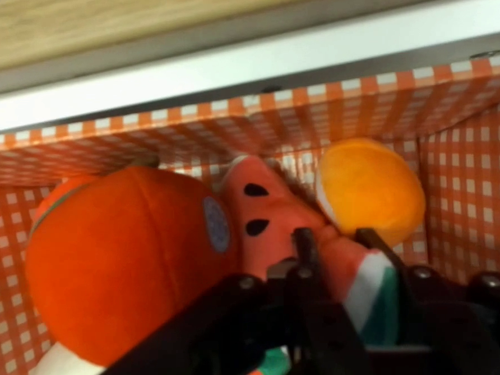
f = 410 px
For the round reddish-orange plush toy @ (370, 192), the width is 52 millimetres.
